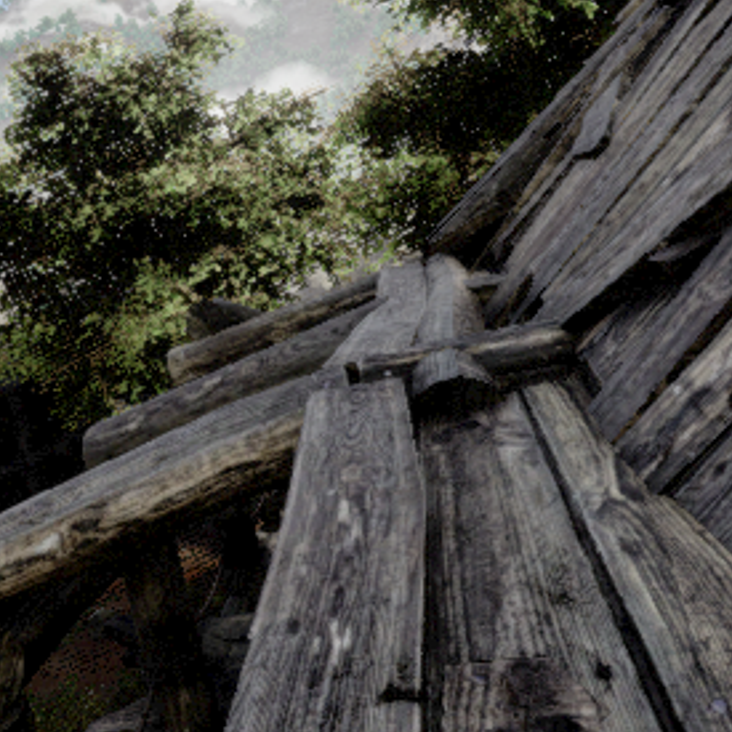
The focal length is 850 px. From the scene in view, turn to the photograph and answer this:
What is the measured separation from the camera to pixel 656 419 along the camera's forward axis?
8.05ft

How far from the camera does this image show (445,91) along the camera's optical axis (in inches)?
546

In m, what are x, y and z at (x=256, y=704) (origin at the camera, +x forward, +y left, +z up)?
(1.61, 0.20, -0.61)

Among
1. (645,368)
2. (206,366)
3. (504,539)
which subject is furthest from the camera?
(206,366)

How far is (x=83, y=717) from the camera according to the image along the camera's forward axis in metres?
13.2

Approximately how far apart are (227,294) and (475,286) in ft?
31.7

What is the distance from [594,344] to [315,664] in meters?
2.01

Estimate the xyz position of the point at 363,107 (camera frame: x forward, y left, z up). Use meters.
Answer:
(13.65, 0.07, 4.26)

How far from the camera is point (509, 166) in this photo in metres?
7.69

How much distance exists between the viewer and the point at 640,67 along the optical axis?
603 centimetres

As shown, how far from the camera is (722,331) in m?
2.43

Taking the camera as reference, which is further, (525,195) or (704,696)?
(525,195)

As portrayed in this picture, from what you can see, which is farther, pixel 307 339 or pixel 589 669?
pixel 307 339

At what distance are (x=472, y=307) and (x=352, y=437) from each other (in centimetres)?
224

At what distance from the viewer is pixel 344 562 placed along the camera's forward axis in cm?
203

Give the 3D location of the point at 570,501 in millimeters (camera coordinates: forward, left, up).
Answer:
(2286, -525, -342)

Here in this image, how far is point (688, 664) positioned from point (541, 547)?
0.55 metres

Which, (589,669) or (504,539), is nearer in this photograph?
(589,669)

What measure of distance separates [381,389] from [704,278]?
1228 millimetres

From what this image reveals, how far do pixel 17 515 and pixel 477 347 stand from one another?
88.7 inches

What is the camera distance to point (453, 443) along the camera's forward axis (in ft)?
9.58

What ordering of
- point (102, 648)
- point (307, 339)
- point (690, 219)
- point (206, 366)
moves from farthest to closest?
point (102, 648) → point (206, 366) → point (307, 339) → point (690, 219)

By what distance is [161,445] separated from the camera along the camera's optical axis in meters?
3.85
